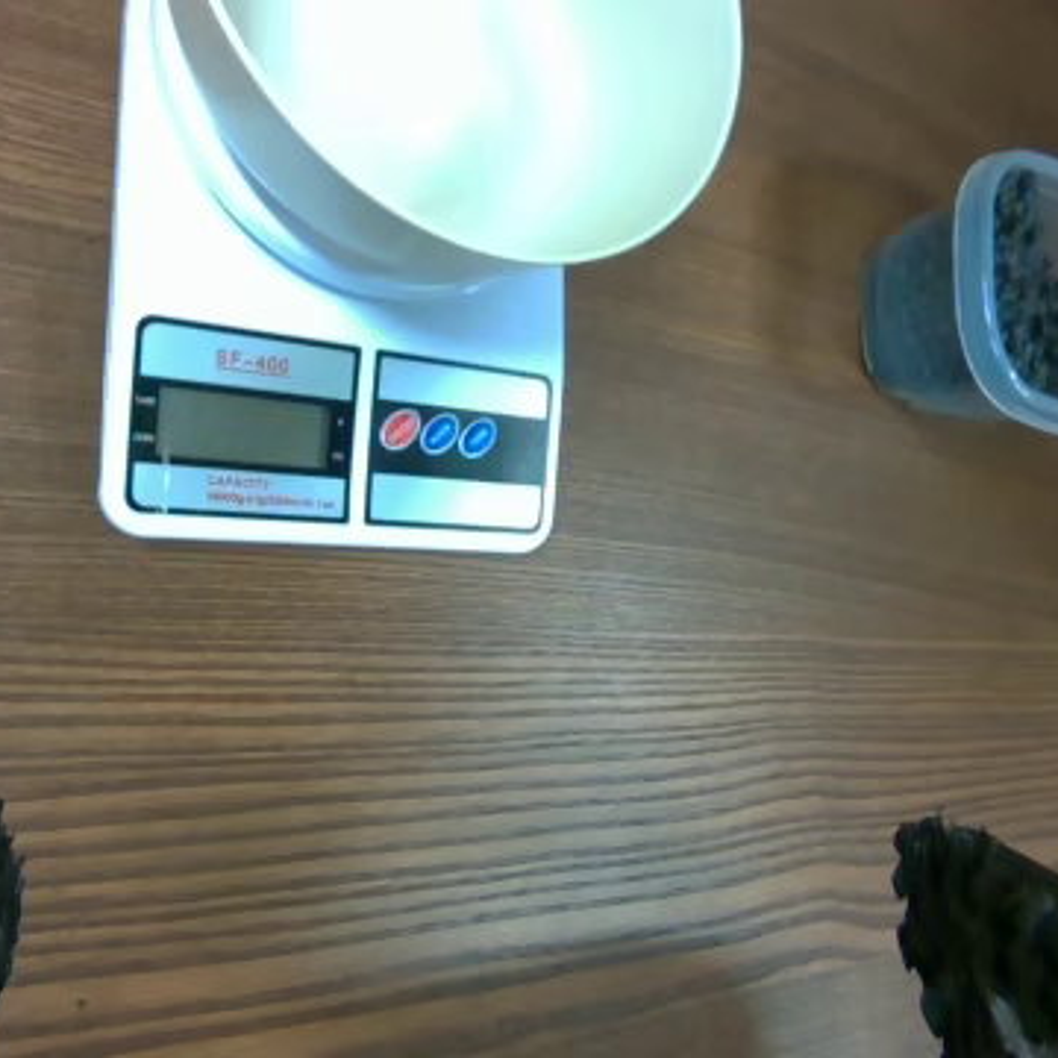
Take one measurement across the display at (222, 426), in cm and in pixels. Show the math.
Physical size ~ 4.9 cm
Edge pixels: (159, 422), (326, 434)
Size in the image = sqrt((326 - 159)**2 + (434 - 422)**2) = 167 px
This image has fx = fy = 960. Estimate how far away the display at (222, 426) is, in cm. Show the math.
Depth = focal length * physical size / size in the image = 960 * 4.9 / 167 = 28.2 cm
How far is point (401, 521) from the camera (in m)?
0.310
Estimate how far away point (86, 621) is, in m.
0.275
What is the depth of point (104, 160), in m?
0.285
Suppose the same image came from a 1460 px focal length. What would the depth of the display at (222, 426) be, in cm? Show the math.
Depth = focal length * physical size / size in the image = 1460 * 4.9 / 167 = 42.8 cm
